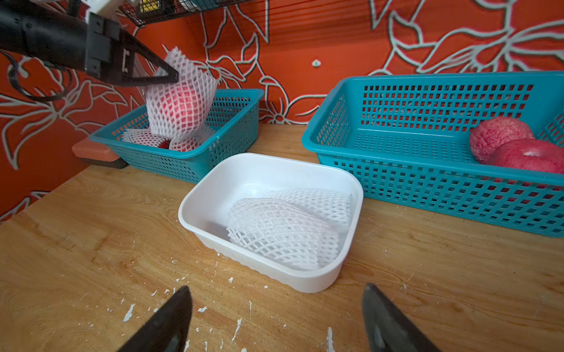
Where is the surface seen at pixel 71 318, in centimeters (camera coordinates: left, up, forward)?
(28.6, -18.2, 28.4)

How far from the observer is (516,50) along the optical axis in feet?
1.201

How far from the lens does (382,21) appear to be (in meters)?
0.409

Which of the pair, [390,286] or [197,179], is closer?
[390,286]

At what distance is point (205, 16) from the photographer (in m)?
0.542

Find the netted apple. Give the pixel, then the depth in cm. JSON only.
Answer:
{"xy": [177, 105], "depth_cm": 34.9}

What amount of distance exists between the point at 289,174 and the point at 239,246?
15.2 centimetres

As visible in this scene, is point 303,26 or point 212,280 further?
point 303,26

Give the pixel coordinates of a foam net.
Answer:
(191, 68)

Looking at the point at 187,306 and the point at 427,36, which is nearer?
the point at 187,306

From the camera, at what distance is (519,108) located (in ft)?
1.198

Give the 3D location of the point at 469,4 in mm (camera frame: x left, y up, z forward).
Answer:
(-309, 264, 354)

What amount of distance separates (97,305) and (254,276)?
0.734ft

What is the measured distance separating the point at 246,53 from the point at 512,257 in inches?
24.24

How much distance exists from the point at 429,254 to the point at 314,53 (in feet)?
1.425

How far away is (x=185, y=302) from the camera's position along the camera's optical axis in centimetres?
8.8

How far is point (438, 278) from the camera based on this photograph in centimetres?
25.0

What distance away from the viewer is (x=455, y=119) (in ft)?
1.347

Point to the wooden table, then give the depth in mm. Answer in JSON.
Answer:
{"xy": [79, 237], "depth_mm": 399}

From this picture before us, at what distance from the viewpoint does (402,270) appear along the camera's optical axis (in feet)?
0.863

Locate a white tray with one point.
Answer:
(191, 217)
